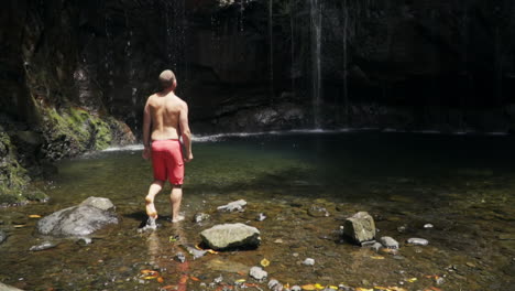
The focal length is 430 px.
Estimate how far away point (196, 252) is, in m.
5.242
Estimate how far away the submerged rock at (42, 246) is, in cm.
545.7
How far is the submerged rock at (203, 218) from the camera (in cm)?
672.5
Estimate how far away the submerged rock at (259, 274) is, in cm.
458.6
